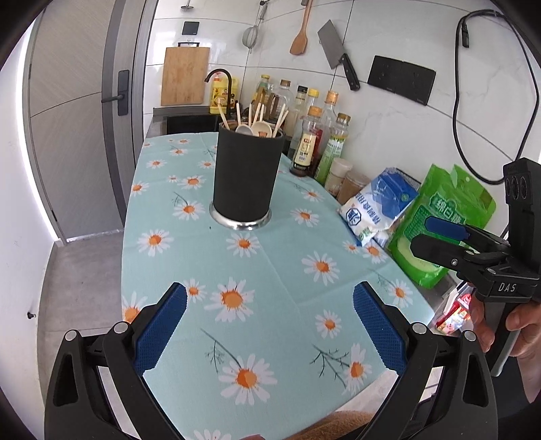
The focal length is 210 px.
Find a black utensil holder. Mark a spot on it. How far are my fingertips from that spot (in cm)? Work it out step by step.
Where the fingertips would meet: at (271, 280), depth ≈ 13.1 cm
Black utensil holder: at (247, 161), depth ≈ 29.0 cm
Ahead = object depth - fingertip depth = 29.0 - 13.1 = 15.9 cm
Right of the fingertips ≈ -3.6 cm
Down from the fingertips ≈ -12.8 cm
Straight-line distance = sqrt(ahead^2 + right^2 + down^2) = sqrt(15.9^2 + (-3.6)^2 + (-12.8)^2) = 20.7 cm
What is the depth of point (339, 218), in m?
0.45
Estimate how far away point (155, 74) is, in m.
0.79
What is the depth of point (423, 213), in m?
0.32
